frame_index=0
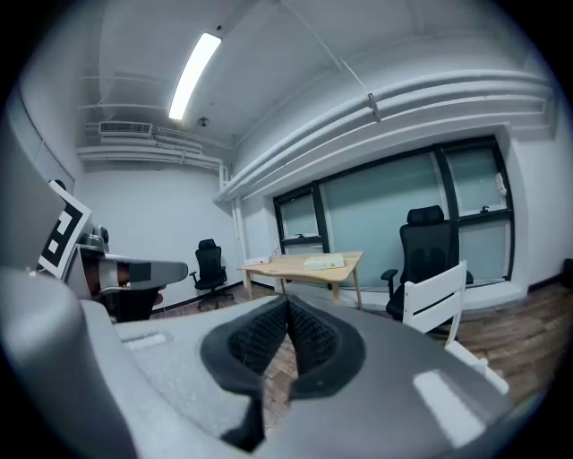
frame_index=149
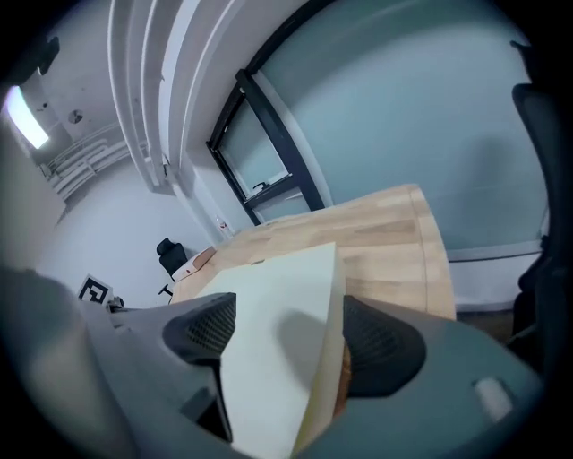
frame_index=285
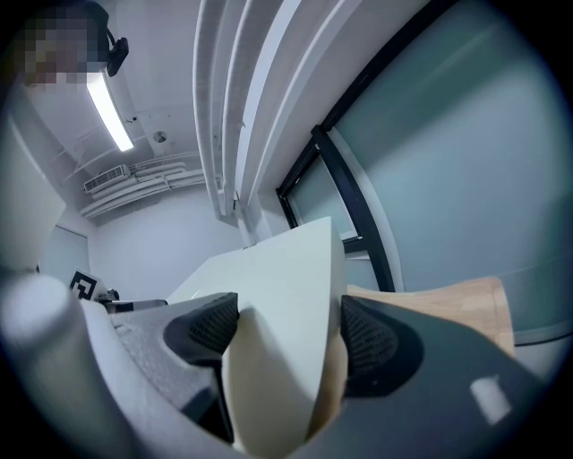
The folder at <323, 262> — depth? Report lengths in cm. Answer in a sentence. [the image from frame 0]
It's 106 cm away.
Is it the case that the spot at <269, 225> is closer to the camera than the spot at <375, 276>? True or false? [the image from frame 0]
false
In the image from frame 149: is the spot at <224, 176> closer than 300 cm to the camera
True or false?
true
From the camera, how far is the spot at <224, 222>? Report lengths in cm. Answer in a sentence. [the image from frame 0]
It's about 294 cm away.
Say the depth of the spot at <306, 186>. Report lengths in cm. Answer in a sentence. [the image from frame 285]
It's roughly 134 cm from the lens.
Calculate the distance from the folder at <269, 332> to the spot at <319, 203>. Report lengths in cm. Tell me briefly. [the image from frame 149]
Straight line: 90 cm.
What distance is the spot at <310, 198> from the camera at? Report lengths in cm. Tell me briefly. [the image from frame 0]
Roughly 221 cm.
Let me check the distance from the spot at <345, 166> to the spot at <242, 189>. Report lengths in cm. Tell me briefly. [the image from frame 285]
144 cm or so.
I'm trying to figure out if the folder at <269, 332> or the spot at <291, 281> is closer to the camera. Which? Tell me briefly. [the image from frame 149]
The folder at <269, 332>, it seems.
